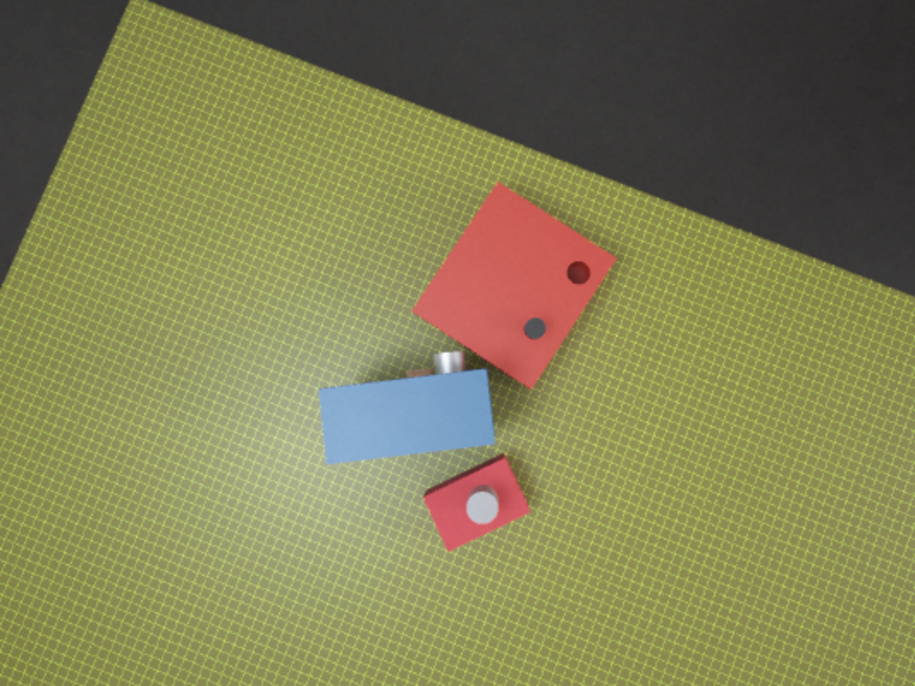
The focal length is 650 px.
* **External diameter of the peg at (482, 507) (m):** 0.03
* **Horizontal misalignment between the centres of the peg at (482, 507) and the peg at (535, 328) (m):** 0.16
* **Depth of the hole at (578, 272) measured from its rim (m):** 0.03
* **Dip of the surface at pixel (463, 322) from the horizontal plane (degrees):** 0
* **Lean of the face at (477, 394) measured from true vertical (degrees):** 90
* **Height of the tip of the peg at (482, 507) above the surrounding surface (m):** 0.03
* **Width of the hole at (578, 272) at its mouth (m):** 0.02
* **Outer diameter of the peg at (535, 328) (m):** 0.02
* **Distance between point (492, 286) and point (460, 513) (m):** 0.21
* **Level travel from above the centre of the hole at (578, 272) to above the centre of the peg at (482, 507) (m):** 0.22
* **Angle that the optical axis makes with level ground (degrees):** 86
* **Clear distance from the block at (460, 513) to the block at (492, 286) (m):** 0.07
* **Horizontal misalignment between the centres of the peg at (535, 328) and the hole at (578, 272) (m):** 0.07
